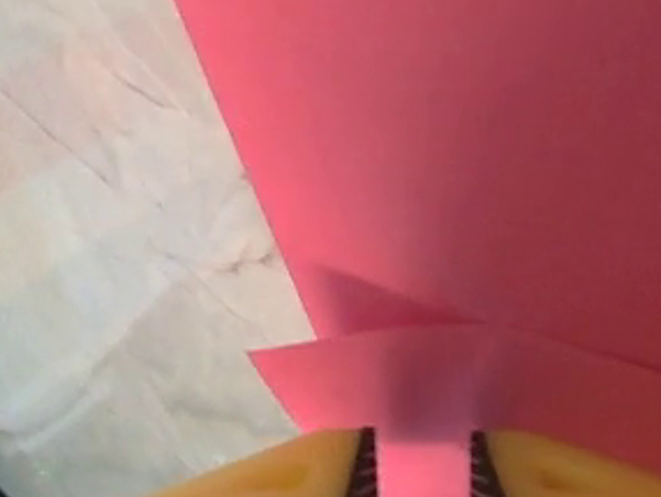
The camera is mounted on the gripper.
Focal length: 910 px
Can you tell me whether point 528,21 or point 119,426 is closer to the camera?
=> point 528,21
Can you tell me whether point 137,461 or point 350,3 is closer to the camera?
=> point 350,3
How far is point 602,137 away from point 137,461? Measure in inches.
=> 6.4 inches
